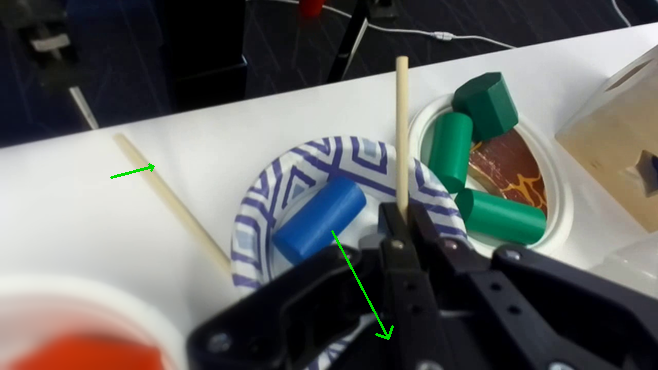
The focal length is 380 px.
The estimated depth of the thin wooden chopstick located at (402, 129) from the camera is seventeen centimetres.
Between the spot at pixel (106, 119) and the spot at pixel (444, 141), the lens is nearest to the spot at pixel (444, 141).
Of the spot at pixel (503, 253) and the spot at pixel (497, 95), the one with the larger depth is the spot at pixel (497, 95).
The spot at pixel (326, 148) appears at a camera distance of twenty-four centimetres.
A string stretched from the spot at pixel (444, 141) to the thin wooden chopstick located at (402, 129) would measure twelve centimetres.
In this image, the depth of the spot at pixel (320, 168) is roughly twenty-five centimetres.
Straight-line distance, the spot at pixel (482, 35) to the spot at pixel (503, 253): one hundred ninety-two centimetres.
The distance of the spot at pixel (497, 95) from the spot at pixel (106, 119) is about one hundred three centimetres.
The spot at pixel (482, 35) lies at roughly one hundred seventy-seven centimetres from the camera.
